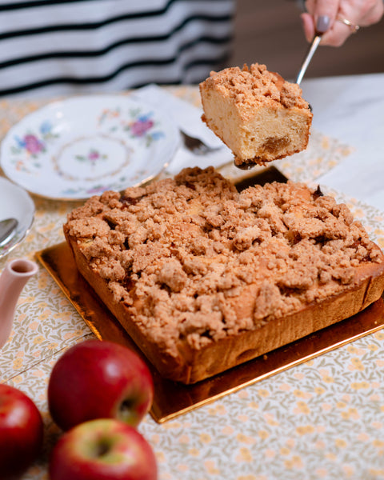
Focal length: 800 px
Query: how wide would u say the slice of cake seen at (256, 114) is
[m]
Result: 0.077m
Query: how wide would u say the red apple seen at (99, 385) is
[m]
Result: 0.067m
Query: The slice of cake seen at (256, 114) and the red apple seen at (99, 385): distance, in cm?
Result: 24.1cm
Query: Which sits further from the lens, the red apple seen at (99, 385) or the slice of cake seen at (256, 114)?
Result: the slice of cake
